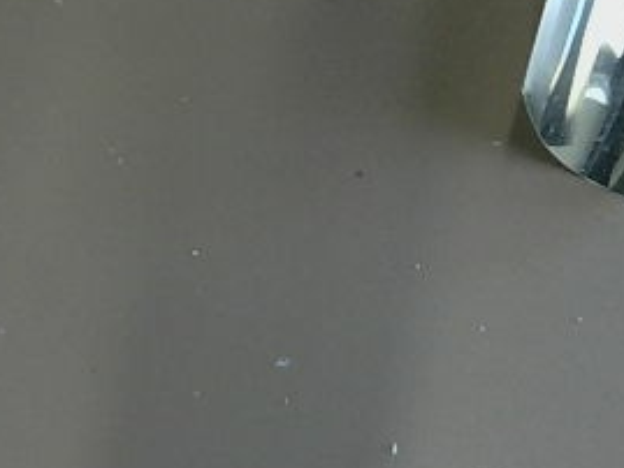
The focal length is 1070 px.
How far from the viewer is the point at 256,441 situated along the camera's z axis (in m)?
0.340

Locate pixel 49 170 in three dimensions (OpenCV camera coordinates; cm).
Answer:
(-8.3, -2.1, 34.4)

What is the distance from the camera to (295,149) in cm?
33.3

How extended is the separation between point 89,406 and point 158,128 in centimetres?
9.0

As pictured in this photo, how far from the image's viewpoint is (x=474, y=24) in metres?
0.324

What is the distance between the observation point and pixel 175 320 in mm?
341

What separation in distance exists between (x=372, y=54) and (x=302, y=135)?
0.033 metres

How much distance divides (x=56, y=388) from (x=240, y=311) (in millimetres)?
63

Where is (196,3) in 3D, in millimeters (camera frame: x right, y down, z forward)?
(-37, -73, 335)

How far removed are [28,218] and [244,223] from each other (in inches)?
2.74

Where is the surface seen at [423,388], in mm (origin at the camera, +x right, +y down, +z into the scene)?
(34, 46, 332)

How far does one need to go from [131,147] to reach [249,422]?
93 millimetres

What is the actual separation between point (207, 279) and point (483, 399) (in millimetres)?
92

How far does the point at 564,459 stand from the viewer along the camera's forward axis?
0.327 metres

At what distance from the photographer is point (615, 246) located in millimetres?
322

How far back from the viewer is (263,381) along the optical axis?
338 millimetres

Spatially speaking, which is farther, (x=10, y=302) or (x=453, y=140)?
(x=10, y=302)

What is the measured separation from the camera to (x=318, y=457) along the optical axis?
337 millimetres

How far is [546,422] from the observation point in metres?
0.327
